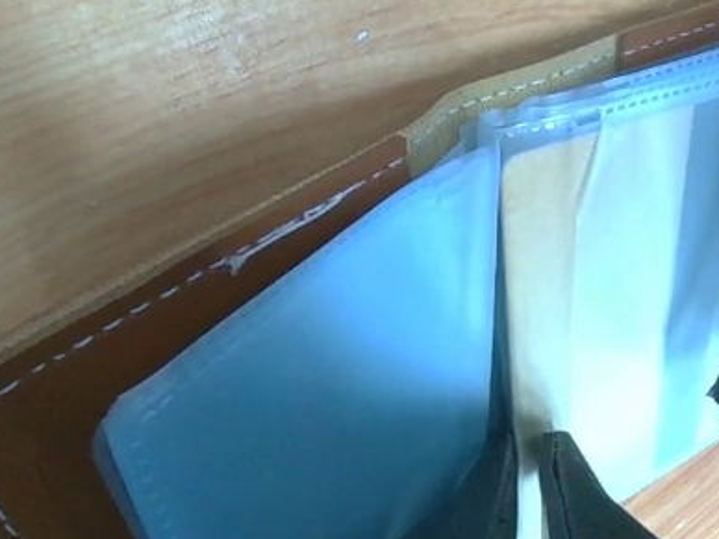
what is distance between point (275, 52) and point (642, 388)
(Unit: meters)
roughly 0.096 metres
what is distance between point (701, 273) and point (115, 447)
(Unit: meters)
roughly 0.105 metres
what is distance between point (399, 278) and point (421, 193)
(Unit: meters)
roughly 0.012 metres
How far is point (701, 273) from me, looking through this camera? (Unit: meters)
roughly 0.145 metres
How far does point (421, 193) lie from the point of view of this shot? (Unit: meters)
roughly 0.111 metres
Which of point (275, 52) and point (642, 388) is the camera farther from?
point (642, 388)
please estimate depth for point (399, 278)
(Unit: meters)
roughly 0.114 metres
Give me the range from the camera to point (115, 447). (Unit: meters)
roughly 0.103 metres
